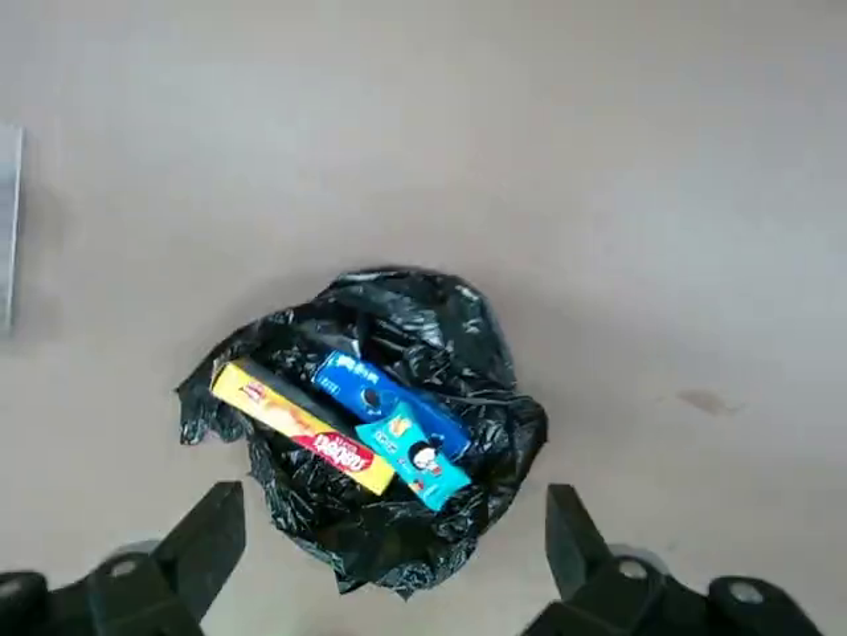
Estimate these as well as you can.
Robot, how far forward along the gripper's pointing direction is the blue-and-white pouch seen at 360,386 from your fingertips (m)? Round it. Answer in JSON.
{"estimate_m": 0.37}

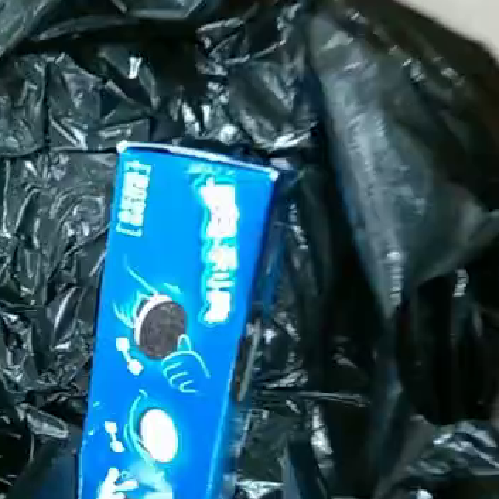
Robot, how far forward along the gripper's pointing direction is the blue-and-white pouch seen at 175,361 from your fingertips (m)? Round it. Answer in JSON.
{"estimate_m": 0.04}

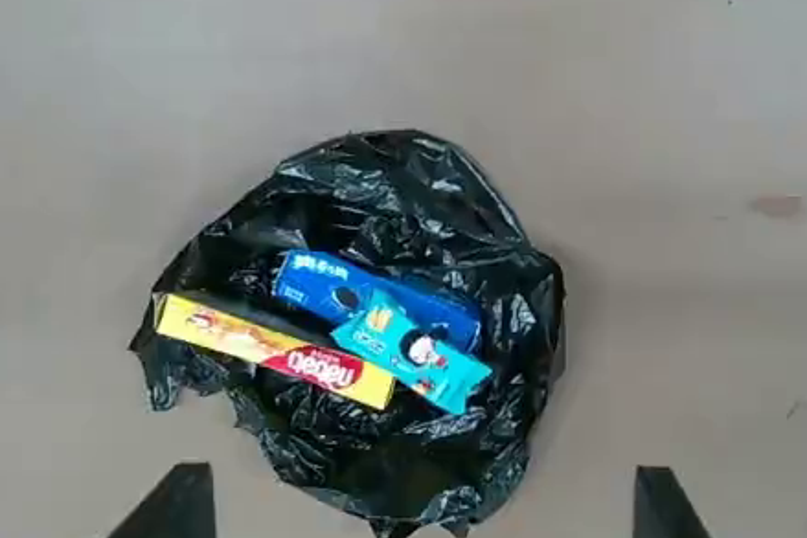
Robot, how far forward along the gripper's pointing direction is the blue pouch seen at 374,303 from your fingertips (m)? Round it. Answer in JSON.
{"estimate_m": 0.43}

